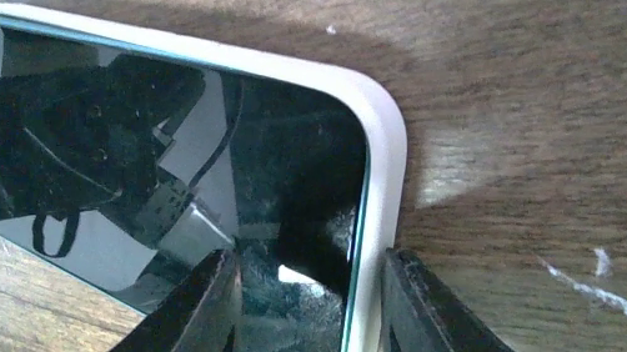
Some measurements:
[INFO] lateral correction for the phone located at (126, 151) (centimeters): 4 left
[INFO] the phone located at (126, 151) ahead of fingertips along the approach axis (centimeters): 3
[INFO] Vertical fingertip aim correction toward the phone located at (126, 151) (wrist cam): up
